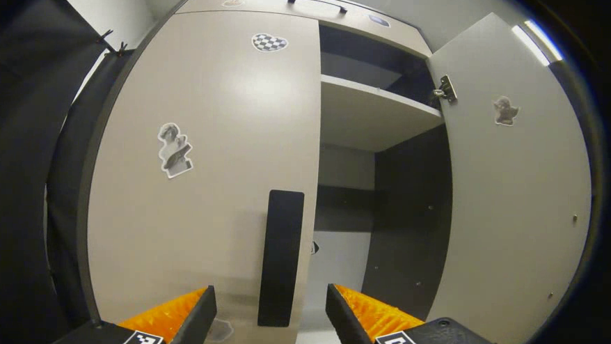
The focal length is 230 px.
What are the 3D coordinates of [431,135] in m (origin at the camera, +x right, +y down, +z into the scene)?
(0.232, -0.080, 0.357)

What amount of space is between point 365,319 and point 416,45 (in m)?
0.48

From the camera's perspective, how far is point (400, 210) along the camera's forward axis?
0.43 metres

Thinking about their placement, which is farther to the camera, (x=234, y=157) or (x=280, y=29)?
(x=280, y=29)

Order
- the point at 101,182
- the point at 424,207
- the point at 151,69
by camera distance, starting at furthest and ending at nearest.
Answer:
the point at 424,207, the point at 151,69, the point at 101,182

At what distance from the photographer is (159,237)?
0.534 feet

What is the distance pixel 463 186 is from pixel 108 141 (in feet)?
1.47

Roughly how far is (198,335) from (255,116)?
0.21m

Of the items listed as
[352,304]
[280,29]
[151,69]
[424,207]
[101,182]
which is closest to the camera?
[352,304]

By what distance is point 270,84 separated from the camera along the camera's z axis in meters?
0.23

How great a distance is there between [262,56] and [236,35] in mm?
63

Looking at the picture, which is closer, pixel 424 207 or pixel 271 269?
pixel 271 269

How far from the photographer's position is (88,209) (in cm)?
14.2

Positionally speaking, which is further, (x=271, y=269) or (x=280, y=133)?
(x=280, y=133)

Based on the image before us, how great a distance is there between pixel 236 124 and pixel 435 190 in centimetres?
32.5

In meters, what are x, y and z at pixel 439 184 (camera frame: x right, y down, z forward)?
(0.224, 0.018, 0.323)

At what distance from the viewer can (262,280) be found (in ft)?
0.51

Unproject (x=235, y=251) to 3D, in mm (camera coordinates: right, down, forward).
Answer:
(-61, 80, 180)

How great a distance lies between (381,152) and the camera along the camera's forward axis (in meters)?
0.54

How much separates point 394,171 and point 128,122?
1.613ft

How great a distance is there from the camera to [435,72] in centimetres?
31.3

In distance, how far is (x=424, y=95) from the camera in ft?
1.17

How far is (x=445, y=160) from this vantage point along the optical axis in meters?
0.31
